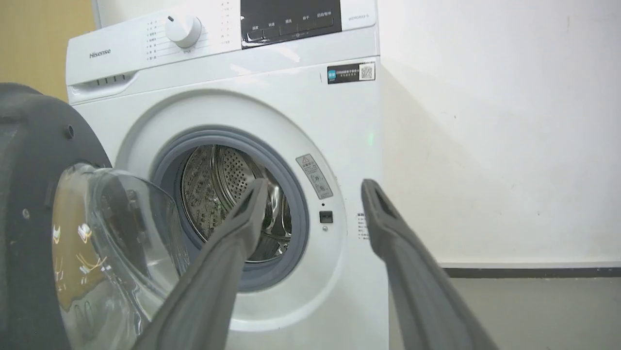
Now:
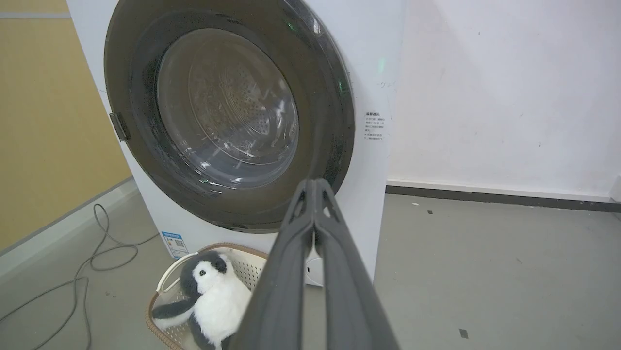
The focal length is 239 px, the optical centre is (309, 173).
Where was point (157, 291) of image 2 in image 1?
out of view
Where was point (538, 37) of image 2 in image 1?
[514, 116]
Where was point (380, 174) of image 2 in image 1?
[379, 274]
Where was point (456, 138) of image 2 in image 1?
[455, 213]
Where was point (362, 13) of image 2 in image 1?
[344, 127]
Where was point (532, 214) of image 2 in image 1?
[550, 288]
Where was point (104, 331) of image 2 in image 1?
out of view
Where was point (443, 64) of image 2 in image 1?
[429, 145]
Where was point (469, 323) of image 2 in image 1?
out of view
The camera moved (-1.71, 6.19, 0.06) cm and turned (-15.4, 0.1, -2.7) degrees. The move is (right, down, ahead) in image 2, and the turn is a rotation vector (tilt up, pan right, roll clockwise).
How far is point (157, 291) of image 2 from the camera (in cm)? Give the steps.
Match in image 1: out of view, so can't triangulate
Depth ≈ 49.9 cm
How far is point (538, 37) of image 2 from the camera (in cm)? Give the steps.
Match in image 1: (514, 116)
Lens distortion: too large to triangulate
Depth ≈ 65.3 cm
